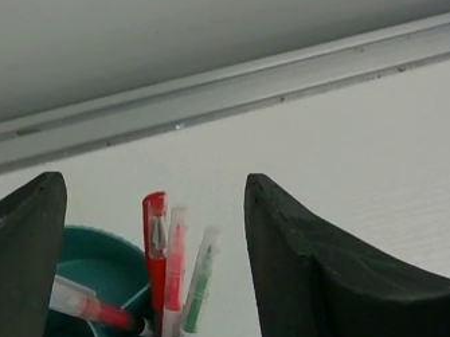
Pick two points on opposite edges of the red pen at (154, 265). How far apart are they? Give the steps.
Real size ≈ 6.1 cm
Edge pixels: (154, 192), (154, 310)
Apparent size = 310 - 192 = 118 px
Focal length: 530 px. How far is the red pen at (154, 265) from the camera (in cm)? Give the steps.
Distance from the camera = focal length * real size / apparent size = 530 * 6.1 / 118 = 27.4 cm
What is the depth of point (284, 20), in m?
0.46
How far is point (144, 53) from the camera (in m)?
0.45
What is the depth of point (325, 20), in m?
0.47
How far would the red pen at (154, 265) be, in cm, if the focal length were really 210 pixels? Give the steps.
Distance from the camera = focal length * real size / apparent size = 210 * 6.1 / 118 = 10.9 cm
